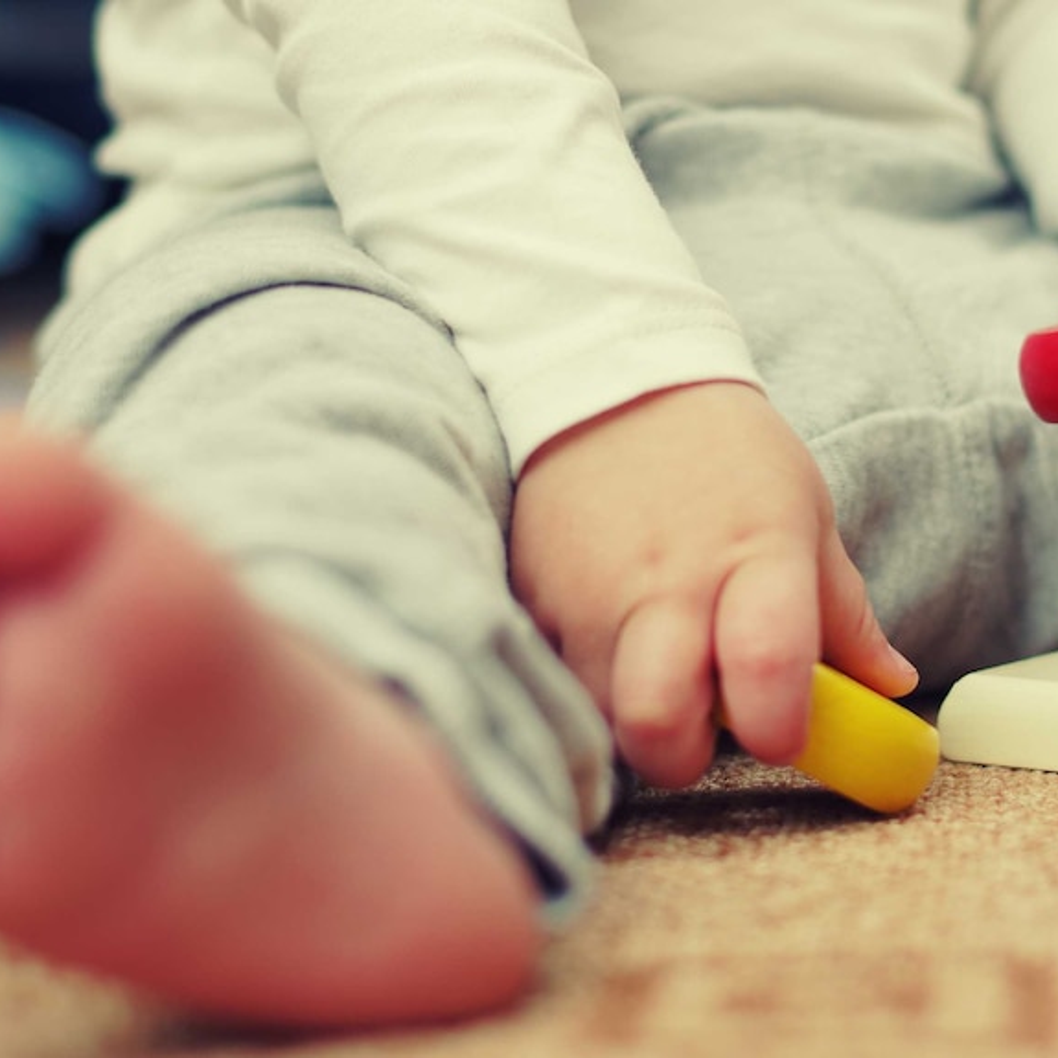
[request] How far into the scene is the yellow wooden piece at (x=867, y=744), counting from the camera?
[reply] 52.0 centimeters.
